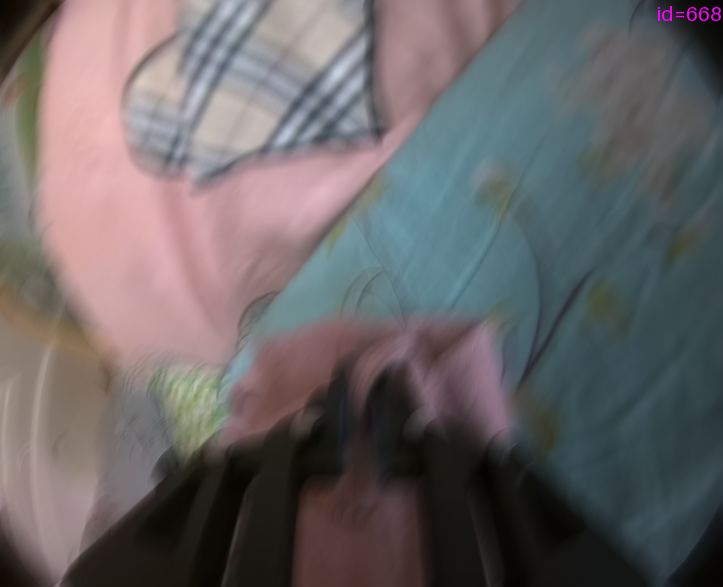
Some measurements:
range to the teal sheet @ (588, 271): 5.9 cm
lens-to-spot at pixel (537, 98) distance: 6.6 cm
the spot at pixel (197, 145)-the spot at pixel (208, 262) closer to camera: the spot at pixel (197, 145)
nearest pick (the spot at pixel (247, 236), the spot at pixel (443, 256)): the spot at pixel (443, 256)
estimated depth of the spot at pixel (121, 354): 39.3 cm
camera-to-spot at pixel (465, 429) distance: 8.1 cm
